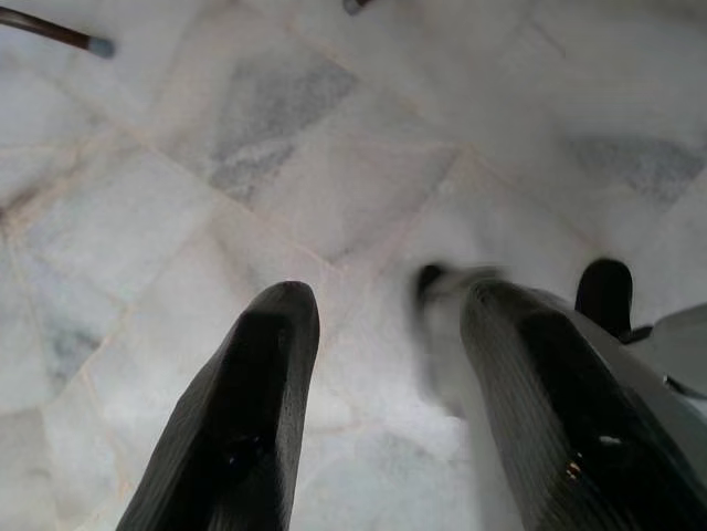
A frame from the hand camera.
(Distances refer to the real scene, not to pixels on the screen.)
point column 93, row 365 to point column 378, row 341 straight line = 17.2 inches.
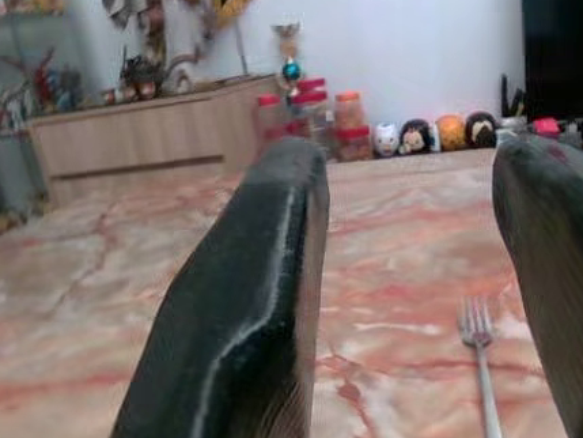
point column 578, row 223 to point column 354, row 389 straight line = 12.8 inches.
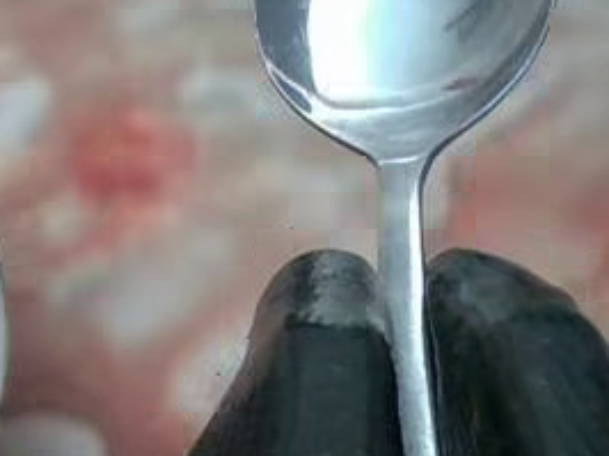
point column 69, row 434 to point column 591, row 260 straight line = 4.6 inches.
